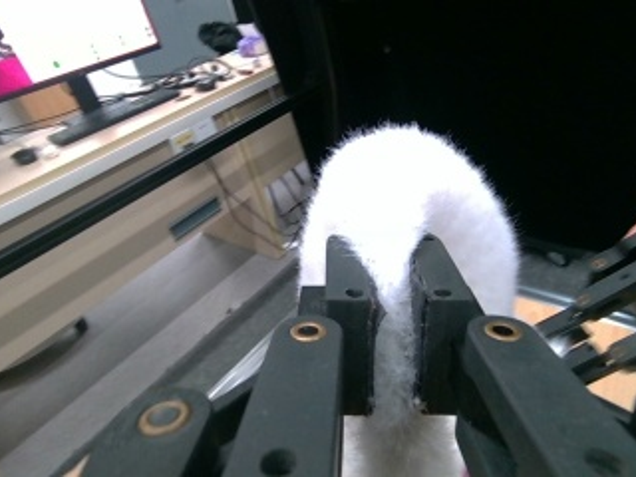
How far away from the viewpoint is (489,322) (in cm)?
7.2

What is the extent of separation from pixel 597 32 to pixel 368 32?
2.059 ft

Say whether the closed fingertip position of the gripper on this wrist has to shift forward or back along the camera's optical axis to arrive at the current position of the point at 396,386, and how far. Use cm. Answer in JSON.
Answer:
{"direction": "back", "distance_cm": 2.2}

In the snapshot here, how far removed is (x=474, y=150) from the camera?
54.95 inches

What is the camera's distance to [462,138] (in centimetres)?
139.8

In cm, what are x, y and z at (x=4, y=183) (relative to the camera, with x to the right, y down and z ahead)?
(-81.4, -14.3, 114.4)

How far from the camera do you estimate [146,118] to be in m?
1.39

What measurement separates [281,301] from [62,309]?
703 mm

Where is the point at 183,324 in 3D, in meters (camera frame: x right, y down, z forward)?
(-0.505, 0.327, 1.647)

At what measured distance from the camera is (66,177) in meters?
1.16

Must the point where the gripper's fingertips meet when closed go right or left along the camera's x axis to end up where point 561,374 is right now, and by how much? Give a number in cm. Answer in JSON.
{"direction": "right", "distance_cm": 1.9}

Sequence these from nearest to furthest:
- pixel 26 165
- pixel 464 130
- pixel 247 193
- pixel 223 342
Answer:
pixel 26 165 → pixel 464 130 → pixel 223 342 → pixel 247 193

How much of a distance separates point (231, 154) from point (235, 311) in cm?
58.6

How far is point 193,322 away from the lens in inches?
64.56

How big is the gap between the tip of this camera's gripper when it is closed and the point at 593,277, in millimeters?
178

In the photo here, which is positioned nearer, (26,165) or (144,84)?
(26,165)

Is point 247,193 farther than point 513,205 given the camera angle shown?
Yes

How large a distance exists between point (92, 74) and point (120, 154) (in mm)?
524

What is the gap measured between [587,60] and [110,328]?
5.996 feet

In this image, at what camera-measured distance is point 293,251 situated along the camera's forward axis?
6.110 ft

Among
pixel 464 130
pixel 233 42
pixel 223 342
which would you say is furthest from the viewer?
pixel 233 42

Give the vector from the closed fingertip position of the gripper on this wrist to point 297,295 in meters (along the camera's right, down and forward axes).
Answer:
(-0.092, 0.208, 1.525)

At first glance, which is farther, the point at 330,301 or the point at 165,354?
the point at 165,354

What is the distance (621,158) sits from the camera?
1.10 metres

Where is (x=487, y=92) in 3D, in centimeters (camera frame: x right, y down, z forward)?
(49.7, -42.7, 123.3)

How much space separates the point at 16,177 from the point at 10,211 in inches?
4.69

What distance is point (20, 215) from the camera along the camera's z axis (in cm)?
111.7
